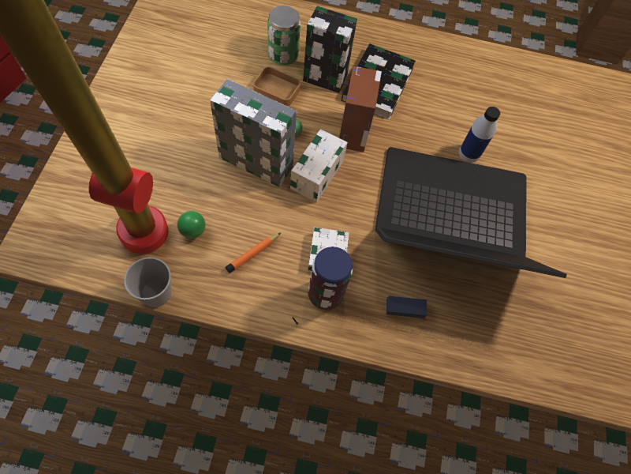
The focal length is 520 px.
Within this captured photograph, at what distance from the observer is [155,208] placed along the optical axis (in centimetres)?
107.4

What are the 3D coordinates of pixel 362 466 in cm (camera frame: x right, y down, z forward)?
(16.0, 78.0, 178.3)

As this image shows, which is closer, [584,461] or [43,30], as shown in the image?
[43,30]

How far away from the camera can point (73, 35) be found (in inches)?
99.92

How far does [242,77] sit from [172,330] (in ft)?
3.432

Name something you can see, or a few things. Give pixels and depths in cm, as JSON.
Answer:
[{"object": "jar", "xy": [283, 35], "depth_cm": 122.2}, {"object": "laptop", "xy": [456, 209], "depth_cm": 115.0}, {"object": "box", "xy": [254, 132], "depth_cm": 102.3}, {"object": "tray", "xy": [277, 85], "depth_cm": 128.0}]

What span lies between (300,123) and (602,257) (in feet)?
2.387

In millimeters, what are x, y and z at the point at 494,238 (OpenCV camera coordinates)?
(385, 4, 1126)

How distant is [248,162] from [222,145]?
0.215 feet

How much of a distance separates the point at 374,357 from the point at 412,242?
0.244 metres

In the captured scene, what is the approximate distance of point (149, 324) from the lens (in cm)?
194.4

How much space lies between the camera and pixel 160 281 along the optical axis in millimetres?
1037

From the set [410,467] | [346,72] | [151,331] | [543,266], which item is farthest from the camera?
[151,331]

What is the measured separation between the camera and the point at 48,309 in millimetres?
1942

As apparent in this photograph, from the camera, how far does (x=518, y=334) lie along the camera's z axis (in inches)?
41.23

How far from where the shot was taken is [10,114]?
7.572 feet

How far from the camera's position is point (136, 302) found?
101.9 centimetres

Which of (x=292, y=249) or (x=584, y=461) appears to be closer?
(x=292, y=249)
